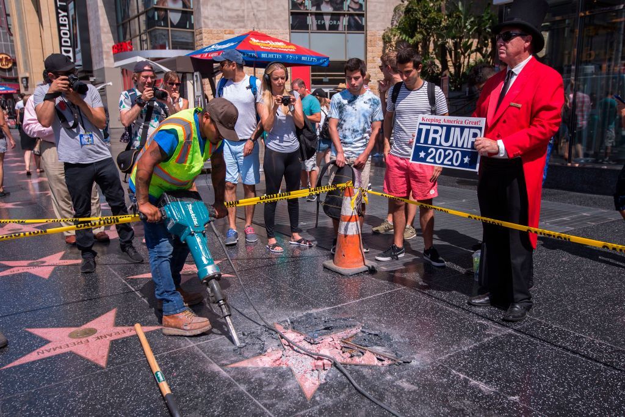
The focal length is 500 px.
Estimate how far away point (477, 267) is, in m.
4.461
